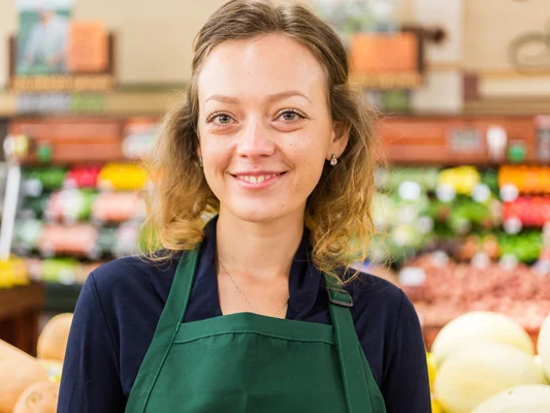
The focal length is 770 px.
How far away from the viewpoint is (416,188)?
271 inches

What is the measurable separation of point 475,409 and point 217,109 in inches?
36.7

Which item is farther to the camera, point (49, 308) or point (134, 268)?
point (49, 308)

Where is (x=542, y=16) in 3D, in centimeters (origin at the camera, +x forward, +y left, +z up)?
(826, -289, 206)

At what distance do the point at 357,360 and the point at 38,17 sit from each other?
8.08m

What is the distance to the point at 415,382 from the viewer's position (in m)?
1.53

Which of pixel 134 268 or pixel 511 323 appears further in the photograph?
pixel 511 323

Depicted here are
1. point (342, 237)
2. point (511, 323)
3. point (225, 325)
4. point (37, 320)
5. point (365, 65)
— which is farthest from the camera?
point (365, 65)

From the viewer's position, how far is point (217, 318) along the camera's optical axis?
4.65 ft

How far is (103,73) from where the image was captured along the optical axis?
8181 millimetres

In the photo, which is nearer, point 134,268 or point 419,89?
point 134,268

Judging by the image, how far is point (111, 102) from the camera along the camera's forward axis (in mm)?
9150

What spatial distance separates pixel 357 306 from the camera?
153 centimetres

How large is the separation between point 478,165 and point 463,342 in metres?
5.14

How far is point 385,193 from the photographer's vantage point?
2390 mm

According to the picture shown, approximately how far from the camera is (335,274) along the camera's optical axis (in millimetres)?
1587

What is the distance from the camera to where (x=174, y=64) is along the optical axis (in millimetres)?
9173

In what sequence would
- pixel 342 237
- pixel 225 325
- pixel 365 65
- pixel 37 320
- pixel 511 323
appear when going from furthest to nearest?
pixel 365 65, pixel 37 320, pixel 511 323, pixel 342 237, pixel 225 325

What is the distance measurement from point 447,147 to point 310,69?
19.0 ft

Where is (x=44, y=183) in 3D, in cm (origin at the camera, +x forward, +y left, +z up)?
(815, 245, 25)

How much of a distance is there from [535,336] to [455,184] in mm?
2297

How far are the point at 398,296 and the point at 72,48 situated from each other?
729cm

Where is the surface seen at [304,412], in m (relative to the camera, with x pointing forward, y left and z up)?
(1.37, -0.05, -0.37)
